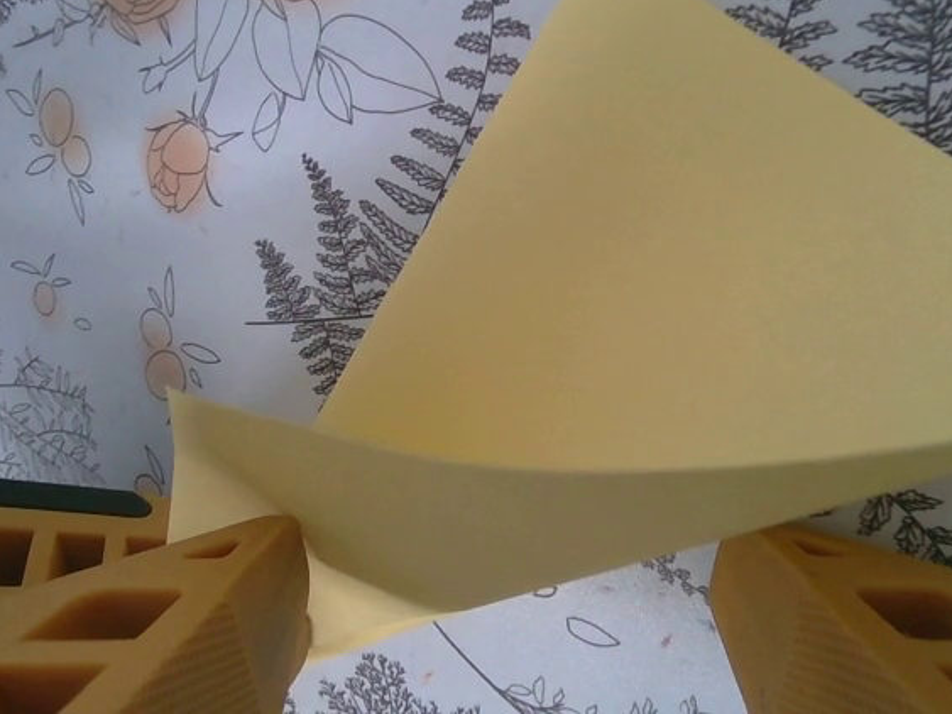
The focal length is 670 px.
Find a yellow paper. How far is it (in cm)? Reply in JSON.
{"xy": [702, 307], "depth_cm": 8.2}
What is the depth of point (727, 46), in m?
0.081
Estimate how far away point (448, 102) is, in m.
0.101
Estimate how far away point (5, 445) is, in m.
0.173
